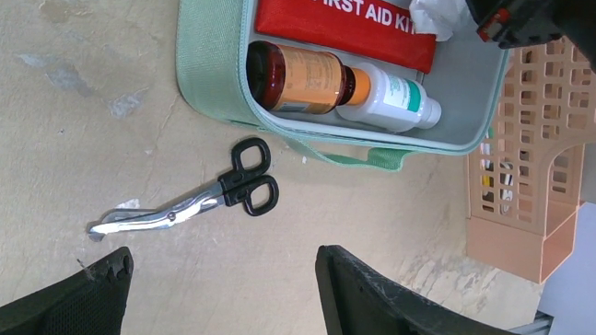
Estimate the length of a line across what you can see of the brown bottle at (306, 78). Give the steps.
True span ≈ 4.0 cm
Opposite edges: (301, 111), (312, 50)
Span in the image = √((312 - 301)² + (111 - 50)²) = 62 px
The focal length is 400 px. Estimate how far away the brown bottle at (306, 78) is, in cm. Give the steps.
Depth = focal length · true span / span in the image = 400 · 4.0 / 62 = 25.8 cm
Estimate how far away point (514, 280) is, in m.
0.639
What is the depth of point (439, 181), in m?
0.457
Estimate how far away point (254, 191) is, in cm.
31.9
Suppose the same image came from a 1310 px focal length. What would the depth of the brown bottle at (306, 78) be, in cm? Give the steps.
Depth = focal length · true span / span in the image = 1310 · 4.0 / 62 = 84.5 cm
